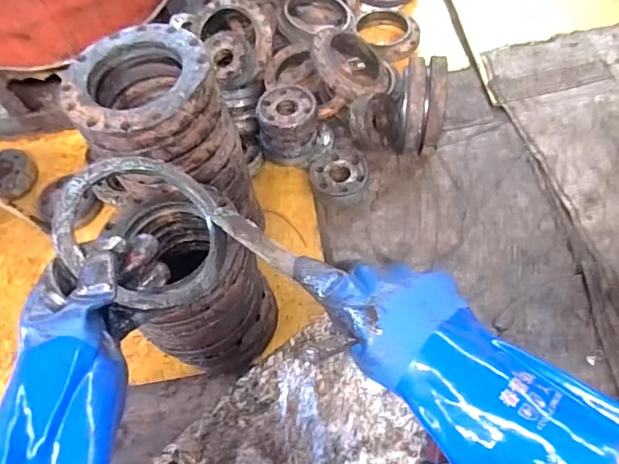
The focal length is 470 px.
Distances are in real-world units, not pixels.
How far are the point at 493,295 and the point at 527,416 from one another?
2.017 feet

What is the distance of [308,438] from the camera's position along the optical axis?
28.99 inches

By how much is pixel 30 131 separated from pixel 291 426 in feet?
3.005

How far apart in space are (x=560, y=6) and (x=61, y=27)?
1367 millimetres

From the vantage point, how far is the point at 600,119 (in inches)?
39.61

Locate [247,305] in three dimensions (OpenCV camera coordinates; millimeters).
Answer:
(-90, 108, 681)

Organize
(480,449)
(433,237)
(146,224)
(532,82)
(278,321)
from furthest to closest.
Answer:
(532,82) → (433,237) → (278,321) → (146,224) → (480,449)

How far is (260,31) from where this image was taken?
1057 millimetres

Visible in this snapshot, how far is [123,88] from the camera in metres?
0.709

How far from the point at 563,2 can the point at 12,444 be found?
1708 millimetres

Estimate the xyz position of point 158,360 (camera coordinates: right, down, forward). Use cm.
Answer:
(-28.0, 23.9, 86.8)

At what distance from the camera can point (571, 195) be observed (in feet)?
3.051

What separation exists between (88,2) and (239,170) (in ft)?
1.491

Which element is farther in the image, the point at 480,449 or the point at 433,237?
the point at 433,237

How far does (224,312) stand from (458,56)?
913 mm

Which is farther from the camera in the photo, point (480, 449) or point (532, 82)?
point (532, 82)

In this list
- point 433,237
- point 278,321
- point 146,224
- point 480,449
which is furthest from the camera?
point 433,237

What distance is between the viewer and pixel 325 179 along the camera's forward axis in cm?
96.3

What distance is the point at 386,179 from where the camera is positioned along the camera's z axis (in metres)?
1.001

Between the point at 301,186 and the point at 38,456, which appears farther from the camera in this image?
the point at 301,186

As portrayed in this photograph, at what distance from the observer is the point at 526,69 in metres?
1.130

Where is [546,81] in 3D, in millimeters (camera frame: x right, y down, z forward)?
(565, -359, 1106)

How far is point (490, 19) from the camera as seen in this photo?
4.525ft
